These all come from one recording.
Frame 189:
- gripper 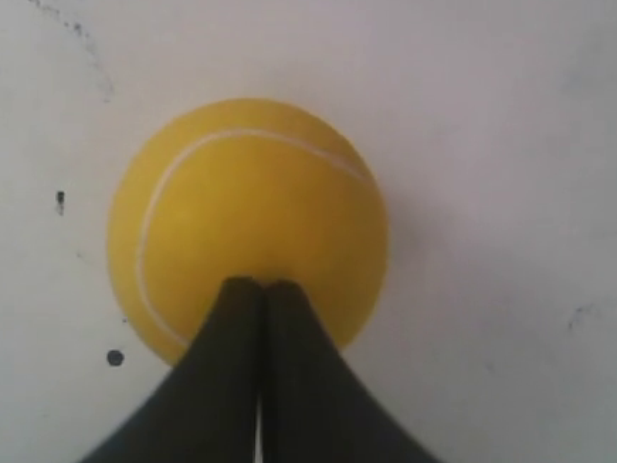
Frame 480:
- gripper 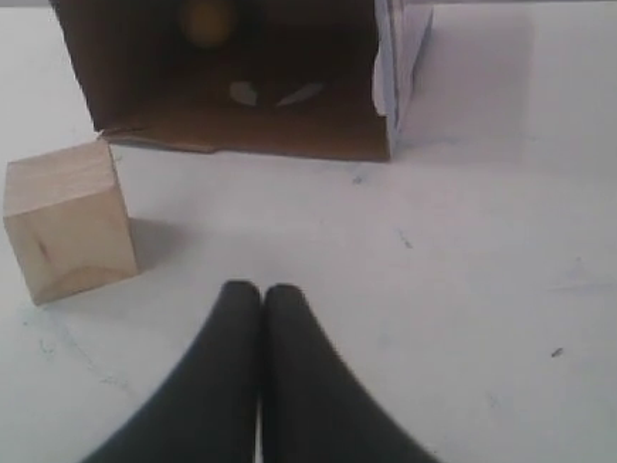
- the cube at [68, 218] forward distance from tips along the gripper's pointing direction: 0.244 m.
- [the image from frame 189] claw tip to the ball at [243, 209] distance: 0.022 m.
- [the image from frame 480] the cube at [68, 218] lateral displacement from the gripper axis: 0.102 m to the left.
